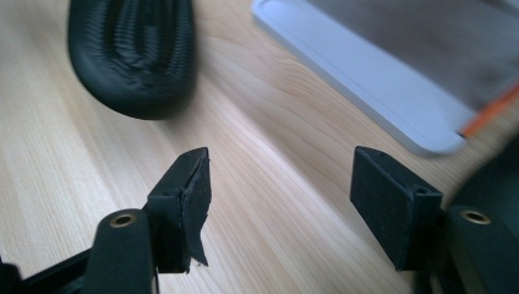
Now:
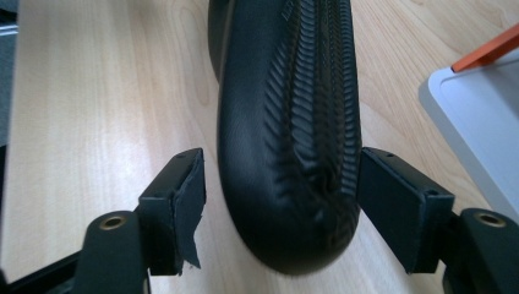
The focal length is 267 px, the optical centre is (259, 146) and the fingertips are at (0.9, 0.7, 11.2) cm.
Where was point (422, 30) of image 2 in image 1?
out of view
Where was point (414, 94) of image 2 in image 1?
[249, 19]
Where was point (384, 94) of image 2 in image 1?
[228, 27]
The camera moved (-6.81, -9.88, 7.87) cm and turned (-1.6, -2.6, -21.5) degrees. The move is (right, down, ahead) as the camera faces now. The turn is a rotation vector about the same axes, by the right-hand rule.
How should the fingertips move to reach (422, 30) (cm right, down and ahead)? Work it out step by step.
Same point in image 1: out of view, so can't triangulate
Depth by eye ≈ 24.5 cm
Right of the camera ≈ 15.2 cm
Down from the camera ≈ -10.8 cm
From the fingertips = (right, down, depth) − fingertips = (15.2, -10.8, 24.5) − (0.9, 0.7, 11.2) = (14.3, -11.5, 13.3) cm
Between the fingers? no
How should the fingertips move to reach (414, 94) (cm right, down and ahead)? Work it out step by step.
Same point in image 1: (249, 19)
Lens distortion: small
Corrected for the turn = (249, 19) rotated by (1.6, 2.6, 21.5) degrees = (310, 17)
Shift in x = 310 − 414 = -104 px
Pixels from centre = 310 − 259 = 51 px
Depth = (focal length × move right − pixels from centre × move ahead) / shift = (267 × (-6.81) − 51 × 7.87) / (-104) = (-1818.27 − 401.37) / (-104) = -2219.64 / (-104) = 21.3 cm
Right of the camera = (x − centre x) × depth / focal length = (414 − 259) × 21.3 / 267 = 12.4 cm
Down from the camera = (y − centre y) × depth / focal length = (94 − 146) × 21.3 / 267 = -4.1 cm
From the fingertips = (right, down, depth) − fingertips = (12.4, -4.1, 21.3) − (0.9, 0.7, 11.2) = (11.5, -4.8, 10.1) cm
Between the fingers? no
